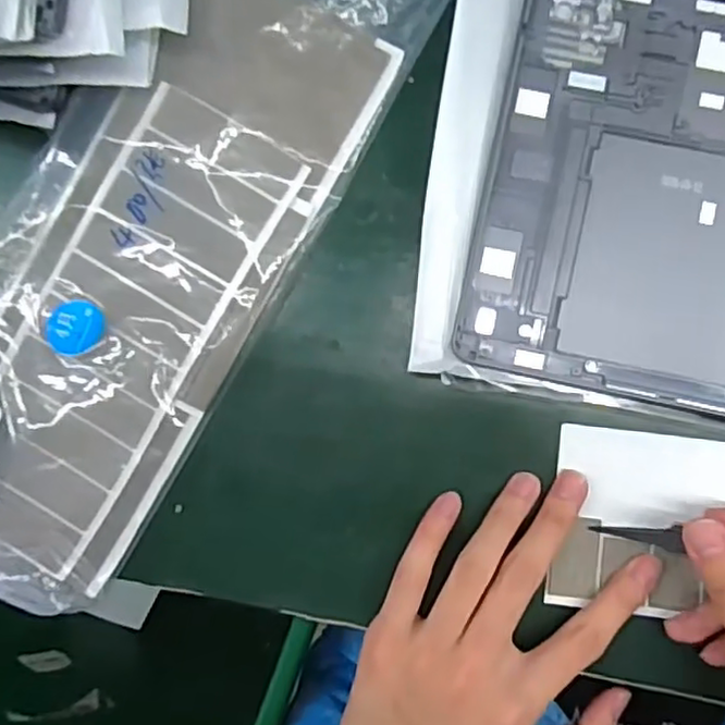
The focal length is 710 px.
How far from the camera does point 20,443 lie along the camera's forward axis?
0.32m

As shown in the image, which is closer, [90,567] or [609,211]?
[609,211]

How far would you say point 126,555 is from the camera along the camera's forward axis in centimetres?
33.8

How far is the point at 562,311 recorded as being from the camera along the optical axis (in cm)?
28.6

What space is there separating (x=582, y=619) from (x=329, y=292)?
0.18 metres

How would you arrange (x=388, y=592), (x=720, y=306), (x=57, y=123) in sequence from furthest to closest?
(x=57, y=123), (x=388, y=592), (x=720, y=306)

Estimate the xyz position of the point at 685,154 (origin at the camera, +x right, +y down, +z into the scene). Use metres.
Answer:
(0.132, -0.085, 0.281)

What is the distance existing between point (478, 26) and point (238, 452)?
210mm

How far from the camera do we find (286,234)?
326 mm

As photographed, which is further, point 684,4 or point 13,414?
point 13,414

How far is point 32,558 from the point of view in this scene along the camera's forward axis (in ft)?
1.09

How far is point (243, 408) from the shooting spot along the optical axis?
0.33 metres

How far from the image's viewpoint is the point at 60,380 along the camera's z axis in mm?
325

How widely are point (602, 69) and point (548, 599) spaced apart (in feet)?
0.74

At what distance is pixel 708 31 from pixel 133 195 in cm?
25.4

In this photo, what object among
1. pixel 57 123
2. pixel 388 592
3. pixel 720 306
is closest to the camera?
pixel 720 306

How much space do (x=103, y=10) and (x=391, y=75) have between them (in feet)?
0.40

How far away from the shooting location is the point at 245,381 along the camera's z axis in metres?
0.33

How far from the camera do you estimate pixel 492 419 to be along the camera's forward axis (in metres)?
0.32

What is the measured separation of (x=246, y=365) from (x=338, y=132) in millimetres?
113

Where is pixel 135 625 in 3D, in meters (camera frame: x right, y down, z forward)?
(-0.226, 0.267, 0.747)

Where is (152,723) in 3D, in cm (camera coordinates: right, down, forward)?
(-18.0, 31.6, 64.1)

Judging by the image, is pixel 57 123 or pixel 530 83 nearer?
pixel 530 83
